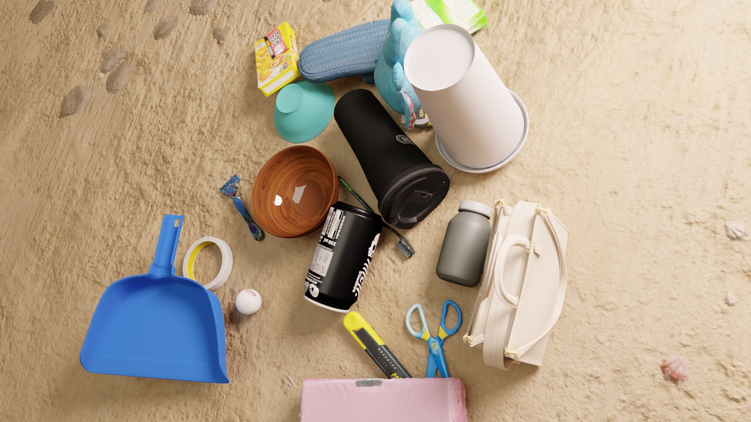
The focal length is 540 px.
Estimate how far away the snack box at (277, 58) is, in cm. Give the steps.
Opposite edges: (286, 21), (265, 96)
Real span parallel to the image plane ≈ 13.6 cm
Span in the image = sqrt((286 - 265)^2 + (96 - 21)^2) = 78 px
Depth = focal length * real span / span in the image = 540 * 13.6 / 78 = 94.2 cm
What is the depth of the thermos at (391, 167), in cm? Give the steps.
Opposite edges: (334, 106), (432, 211)
Real span parallel to the image plane ≈ 21.1 cm
Span in the image = sqrt((432 - 334)^2 + (211 - 106)^2) = 144 px
Depth = focal length * real span / span in the image = 540 * 21.1 / 144 = 79.1 cm
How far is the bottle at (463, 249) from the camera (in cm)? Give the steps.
Opposite edges: (477, 201), (455, 283)
Real span parallel to the image plane ≈ 11.3 cm
Span in the image = sqrt((477 - 455)^2 + (283 - 201)^2) = 85 px
Depth = focal length * real span / span in the image = 540 * 11.3 / 85 = 71.8 cm
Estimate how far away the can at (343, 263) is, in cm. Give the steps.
Opposite edges: (359, 208), (323, 308)
Real span parallel to the image plane ≈ 15.3 cm
Span in the image = sqrt((359 - 323)^2 + (308 - 208)^2) = 106 px
Depth = focal length * real span / span in the image = 540 * 15.3 / 106 = 77.9 cm
